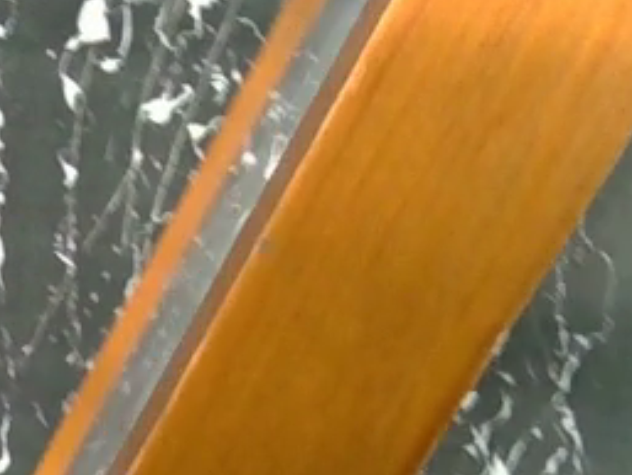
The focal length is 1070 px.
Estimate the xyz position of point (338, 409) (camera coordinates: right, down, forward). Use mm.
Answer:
(2, 15, 95)

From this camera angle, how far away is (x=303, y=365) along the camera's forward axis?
94mm

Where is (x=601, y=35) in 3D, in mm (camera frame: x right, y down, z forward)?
(22, -16, 92)

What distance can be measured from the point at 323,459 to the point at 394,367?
1.0 centimetres

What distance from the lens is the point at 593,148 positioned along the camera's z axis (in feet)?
0.309

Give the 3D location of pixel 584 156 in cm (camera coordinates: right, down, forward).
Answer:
(2.1, -0.6, 9.4)

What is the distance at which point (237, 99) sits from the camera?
41.5cm

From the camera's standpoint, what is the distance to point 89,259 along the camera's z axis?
432 mm

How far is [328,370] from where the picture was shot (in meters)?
0.094

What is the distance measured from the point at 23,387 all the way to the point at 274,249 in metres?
0.372

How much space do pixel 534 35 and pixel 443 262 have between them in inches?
0.76

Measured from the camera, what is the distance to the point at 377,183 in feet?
0.301

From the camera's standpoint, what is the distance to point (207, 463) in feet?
0.308

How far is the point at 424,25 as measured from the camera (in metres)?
0.090

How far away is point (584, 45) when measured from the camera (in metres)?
0.092
